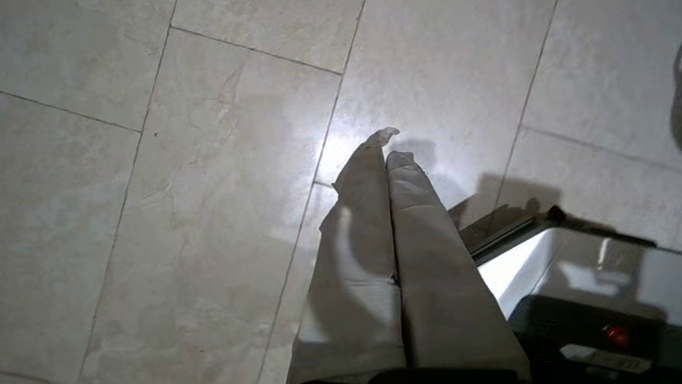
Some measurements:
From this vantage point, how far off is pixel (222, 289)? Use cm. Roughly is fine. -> 84 centimeters.
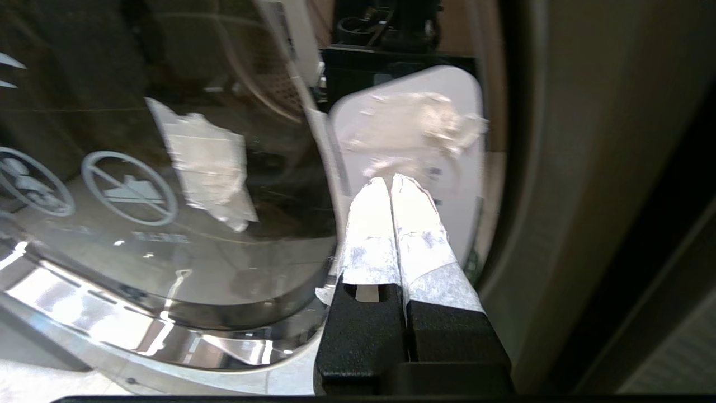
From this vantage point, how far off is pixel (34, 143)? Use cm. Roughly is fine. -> 20 centimeters.
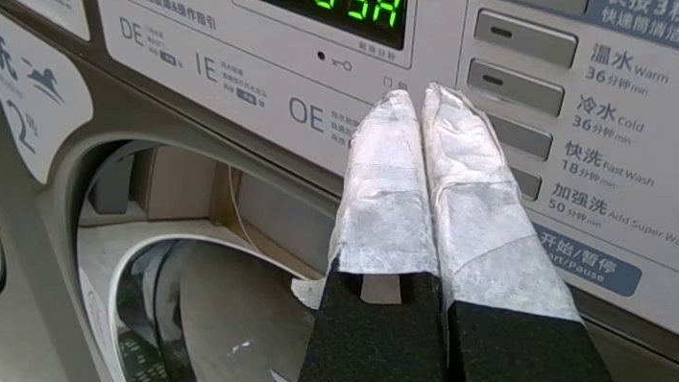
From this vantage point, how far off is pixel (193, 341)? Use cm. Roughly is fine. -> 59 centimeters.
